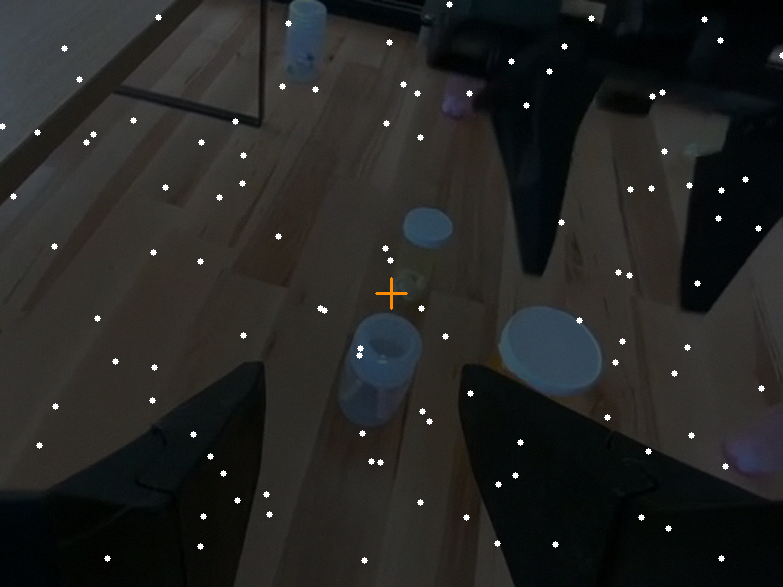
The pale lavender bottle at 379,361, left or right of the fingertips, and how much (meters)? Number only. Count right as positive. 0.014
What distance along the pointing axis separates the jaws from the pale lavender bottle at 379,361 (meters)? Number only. 0.120
